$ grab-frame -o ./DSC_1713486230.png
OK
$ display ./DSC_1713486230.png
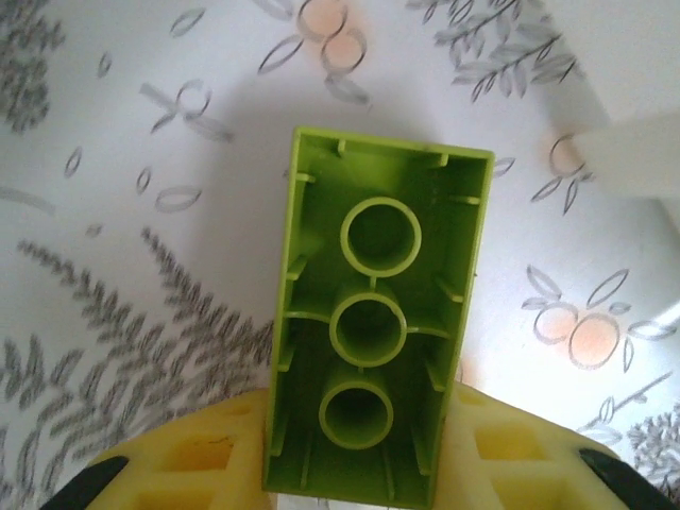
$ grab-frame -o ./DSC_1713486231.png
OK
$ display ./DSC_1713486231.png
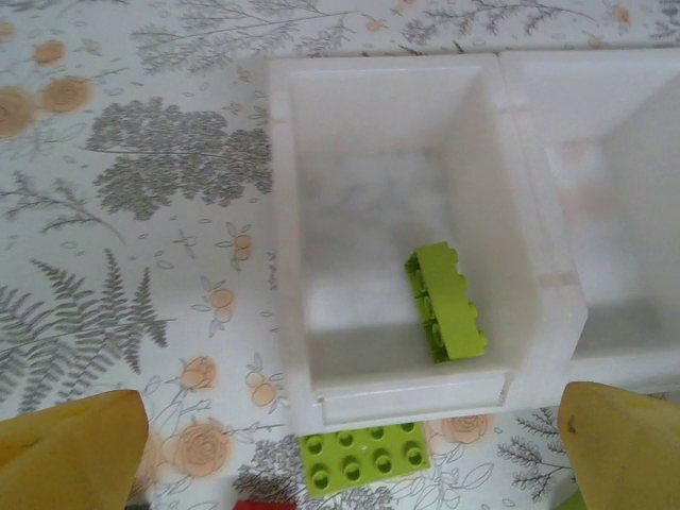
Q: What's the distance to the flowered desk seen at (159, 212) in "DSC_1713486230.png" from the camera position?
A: about 3.5 in
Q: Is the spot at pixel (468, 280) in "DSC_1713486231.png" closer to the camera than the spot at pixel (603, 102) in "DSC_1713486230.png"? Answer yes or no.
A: no
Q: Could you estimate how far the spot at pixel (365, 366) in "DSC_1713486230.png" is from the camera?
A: about 3.0 in
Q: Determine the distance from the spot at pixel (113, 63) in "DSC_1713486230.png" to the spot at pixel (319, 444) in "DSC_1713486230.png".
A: about 3.6 in
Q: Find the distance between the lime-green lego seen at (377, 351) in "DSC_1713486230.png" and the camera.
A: about 3.1 in
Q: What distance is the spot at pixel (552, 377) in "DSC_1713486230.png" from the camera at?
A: about 3.7 in
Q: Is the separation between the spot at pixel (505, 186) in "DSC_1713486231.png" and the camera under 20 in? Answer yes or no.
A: yes
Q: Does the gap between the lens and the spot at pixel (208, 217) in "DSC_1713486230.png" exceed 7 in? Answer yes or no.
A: no
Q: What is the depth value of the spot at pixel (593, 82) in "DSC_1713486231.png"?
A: about 9.1 in
